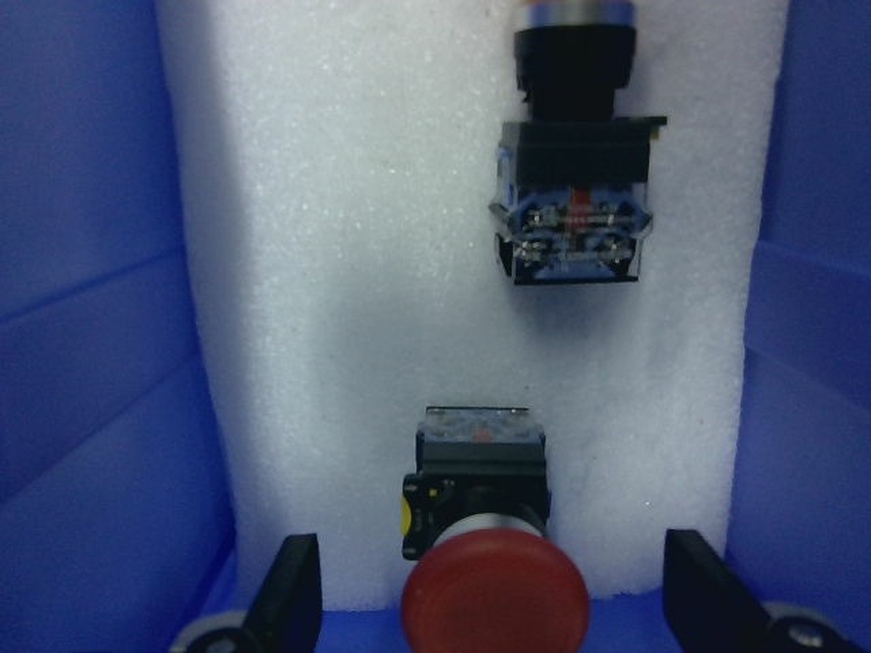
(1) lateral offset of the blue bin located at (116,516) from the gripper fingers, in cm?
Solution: 8.8cm to the left
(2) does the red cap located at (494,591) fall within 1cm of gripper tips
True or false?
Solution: false
